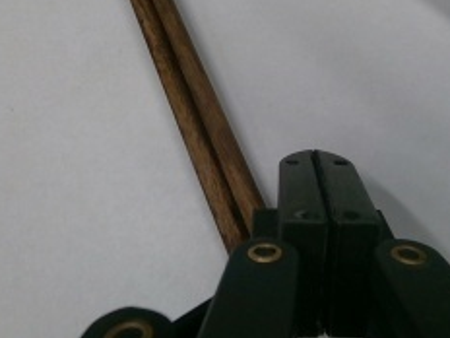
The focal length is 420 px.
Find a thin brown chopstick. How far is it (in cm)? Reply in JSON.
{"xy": [225, 177], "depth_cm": 10.3}
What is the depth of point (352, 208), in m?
0.075
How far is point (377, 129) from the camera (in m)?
0.119
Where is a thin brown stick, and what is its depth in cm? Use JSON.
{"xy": [231, 222], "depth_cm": 9.6}
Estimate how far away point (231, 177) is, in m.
0.098
